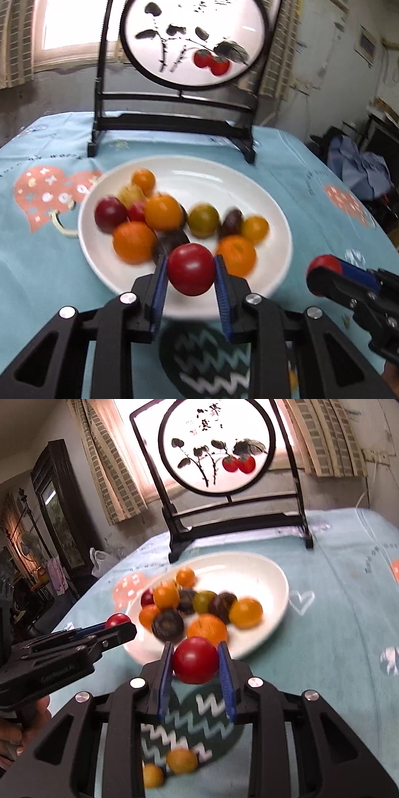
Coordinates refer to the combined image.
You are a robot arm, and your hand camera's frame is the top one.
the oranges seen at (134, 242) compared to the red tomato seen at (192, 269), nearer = red tomato
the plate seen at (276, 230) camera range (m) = 0.25
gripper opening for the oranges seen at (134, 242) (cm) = 4
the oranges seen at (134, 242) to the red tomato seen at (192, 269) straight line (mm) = 95
